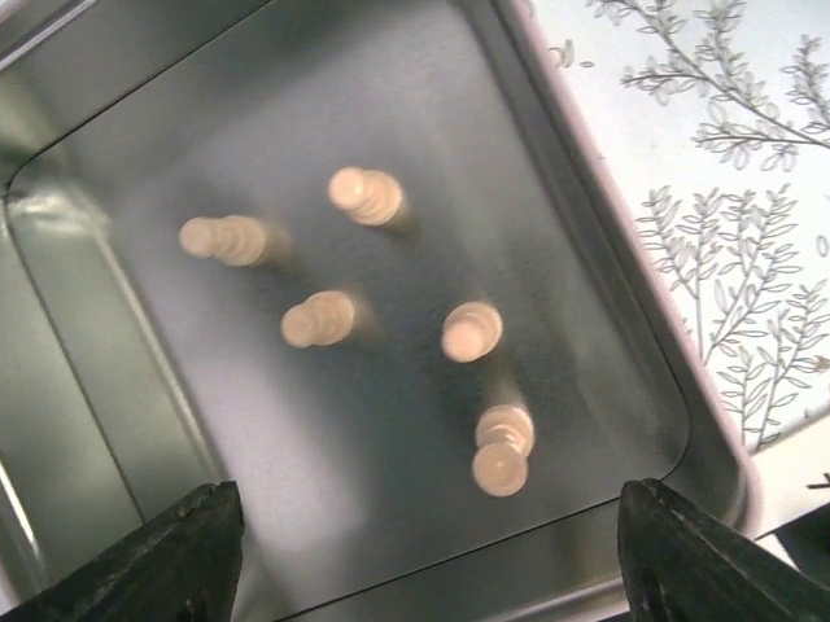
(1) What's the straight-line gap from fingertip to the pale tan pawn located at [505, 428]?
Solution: About 2.8 in.
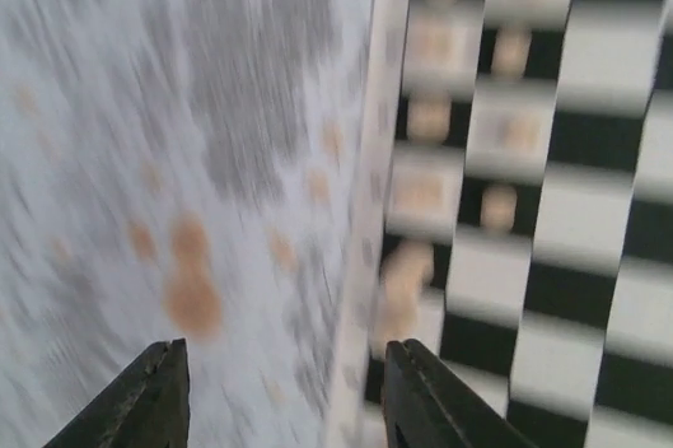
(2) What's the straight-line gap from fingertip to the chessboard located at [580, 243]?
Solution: About 8.6 in.
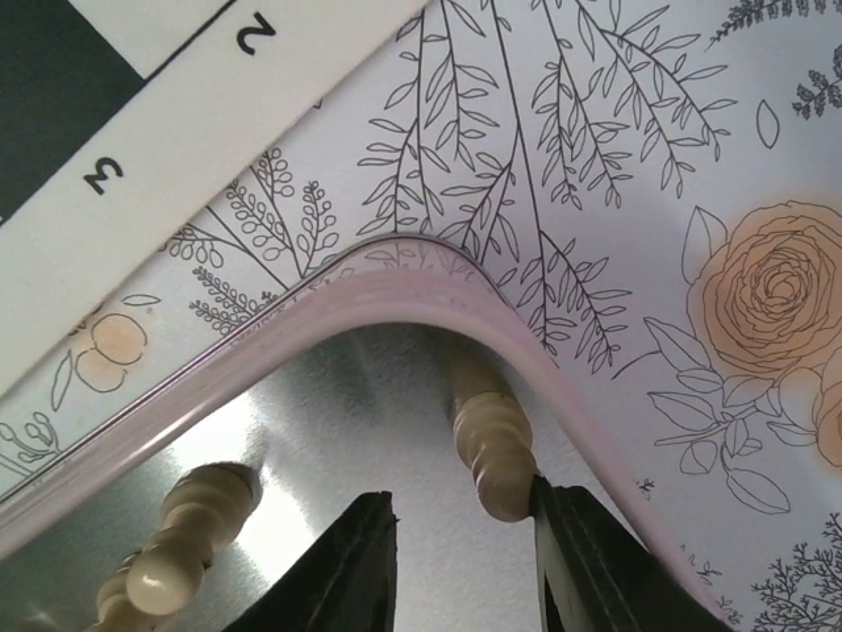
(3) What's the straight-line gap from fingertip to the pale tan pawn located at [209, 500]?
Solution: About 2.0 in.
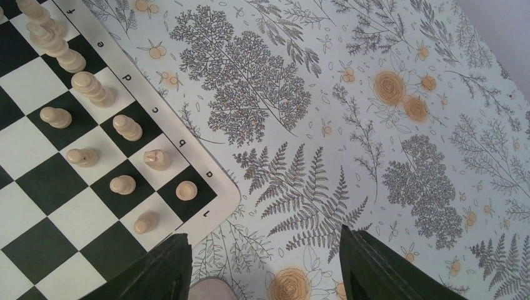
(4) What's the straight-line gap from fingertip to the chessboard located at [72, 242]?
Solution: About 7.9 in.
